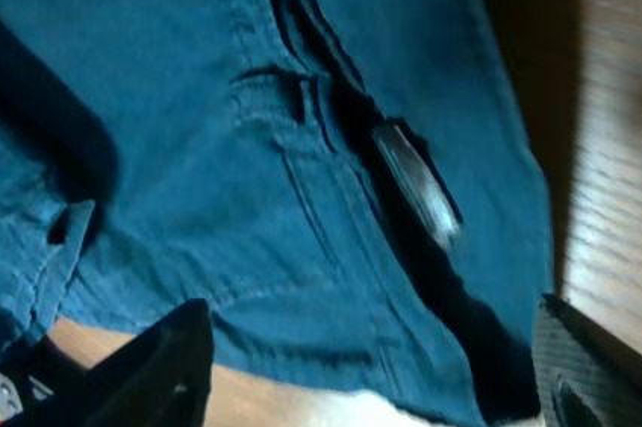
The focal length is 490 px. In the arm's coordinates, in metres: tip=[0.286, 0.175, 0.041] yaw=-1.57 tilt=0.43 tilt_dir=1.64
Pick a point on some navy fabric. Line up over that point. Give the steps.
Navy fabric: pixel (153, 32)
Spot straight below the gripper: (444, 212)
Gap right in the picture ≈ -0.088 m
Gap up in the picture ≈ 0.042 m
Picture right, in the arm's axes = (cos(yaw), sin(yaw)) = (cos(-1.57), sin(-1.57)) = (0.001, -1.000)
Picture up, in the arm's axes = (-sin(yaw), cos(yaw)) = (1.000, 0.001)
Move = gap right * picture right + gap up * picture up = -0.088 * (0.001, -1.000) + 0.042 * (1.000, 0.001) = (0.042, 0.088) m
Target = tip + move = (0.286, 0.175) + (0.042, 0.088) = (0.328, 0.263) m
Length of the move = sqrt(0.042^2 + 0.088^2) = 0.098 m
Already lined up (within 0.02 m)? 0.098 >= 0.02, so no
